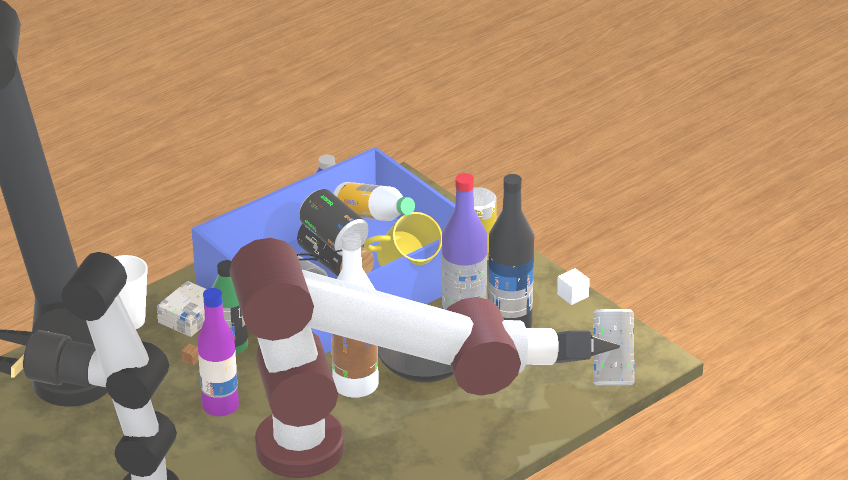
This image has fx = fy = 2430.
What is the distance between the box at (183,309) and the can at (331,218), measured point to point? 0.30 m
I want to know how far the bottle at (217,358) is from the camera. 3.90 m
Work out how far the bottle at (217,358) is from the point at (513,215). 0.54 m
Distance of the box at (183,309) from the lens? 4.14 m
